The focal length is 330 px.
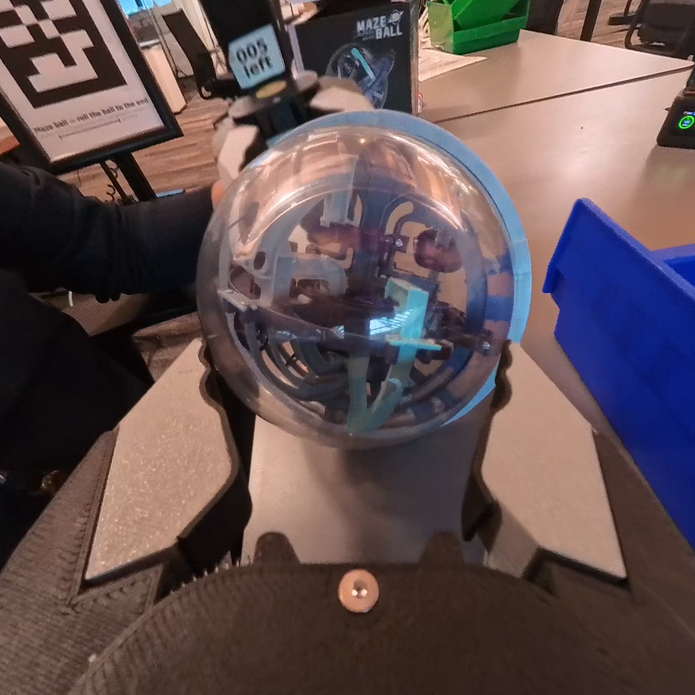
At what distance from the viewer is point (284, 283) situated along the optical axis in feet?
0.415

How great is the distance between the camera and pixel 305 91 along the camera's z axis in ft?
0.827

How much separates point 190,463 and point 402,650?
0.055 meters

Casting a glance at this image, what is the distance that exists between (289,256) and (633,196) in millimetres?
416

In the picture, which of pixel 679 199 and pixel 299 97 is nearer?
pixel 299 97

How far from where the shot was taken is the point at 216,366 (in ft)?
0.447

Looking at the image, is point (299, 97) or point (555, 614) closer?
point (555, 614)

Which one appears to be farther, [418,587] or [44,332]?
[44,332]

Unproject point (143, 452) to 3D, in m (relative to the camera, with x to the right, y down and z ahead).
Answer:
(-0.048, 0.025, 0.077)

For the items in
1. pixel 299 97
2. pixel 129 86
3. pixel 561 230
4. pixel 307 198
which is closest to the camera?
pixel 307 198

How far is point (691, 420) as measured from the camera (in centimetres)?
13.0

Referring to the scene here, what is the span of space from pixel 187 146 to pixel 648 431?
4641mm

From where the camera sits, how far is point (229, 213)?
133 millimetres

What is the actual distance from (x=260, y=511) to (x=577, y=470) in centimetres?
17.3

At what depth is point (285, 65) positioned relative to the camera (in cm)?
27.6

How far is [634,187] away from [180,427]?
49.5cm

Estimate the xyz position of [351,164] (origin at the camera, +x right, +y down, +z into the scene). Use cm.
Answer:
(0.1, -6.8, 12.7)

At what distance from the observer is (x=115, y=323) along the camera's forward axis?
458 millimetres

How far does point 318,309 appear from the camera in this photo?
0.125 meters

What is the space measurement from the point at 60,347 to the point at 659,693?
0.402 m

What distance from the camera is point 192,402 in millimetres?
93

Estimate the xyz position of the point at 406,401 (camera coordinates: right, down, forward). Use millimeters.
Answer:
(24, 22, 132)

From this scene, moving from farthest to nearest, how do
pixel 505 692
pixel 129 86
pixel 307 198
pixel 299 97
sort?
pixel 129 86 → pixel 299 97 → pixel 307 198 → pixel 505 692
